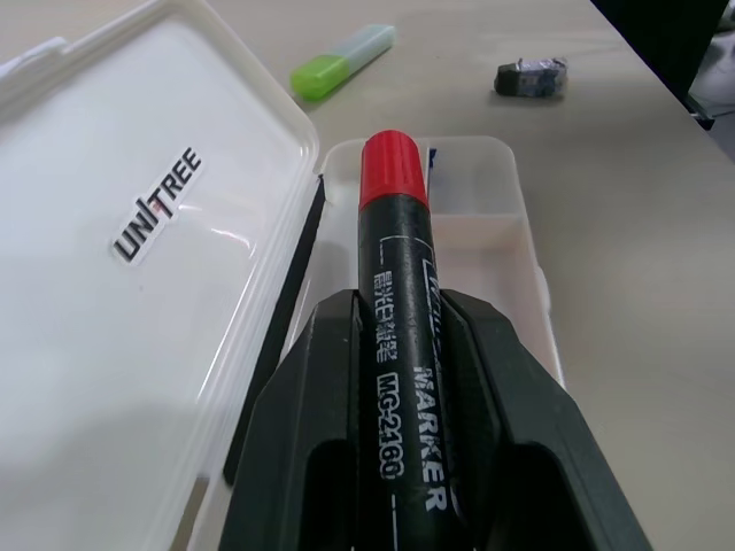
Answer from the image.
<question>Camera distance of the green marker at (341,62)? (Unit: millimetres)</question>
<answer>290</answer>
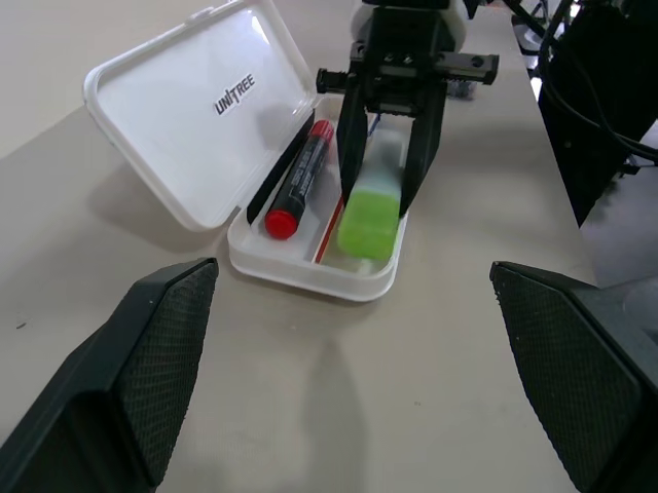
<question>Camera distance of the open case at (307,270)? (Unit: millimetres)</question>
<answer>196</answer>
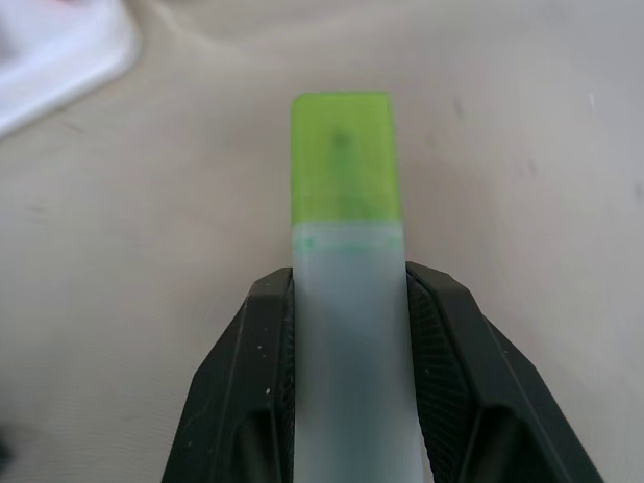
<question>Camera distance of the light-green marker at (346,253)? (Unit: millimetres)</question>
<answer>86</answer>
